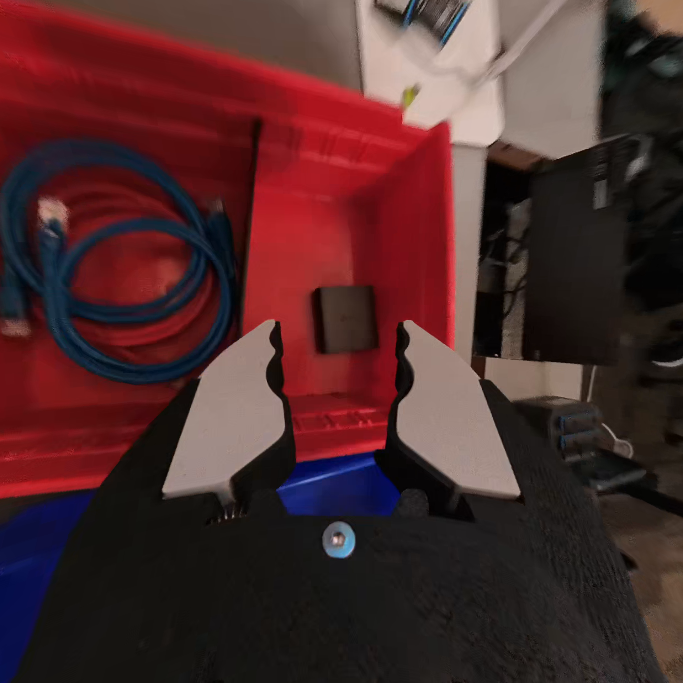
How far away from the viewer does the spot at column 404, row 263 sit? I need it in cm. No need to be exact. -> 24
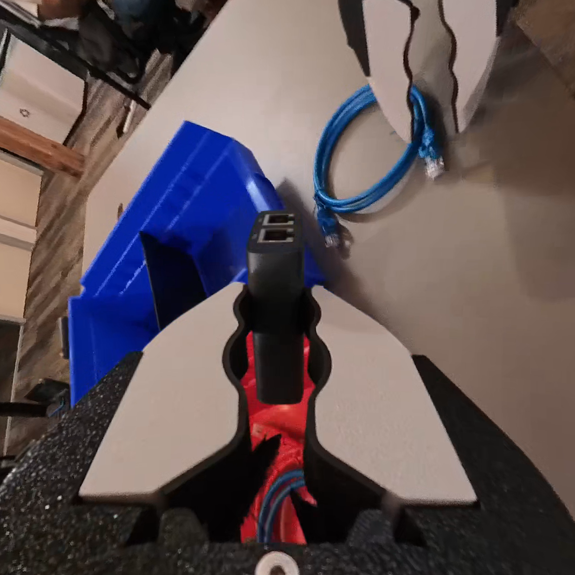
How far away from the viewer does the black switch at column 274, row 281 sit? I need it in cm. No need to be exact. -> 11
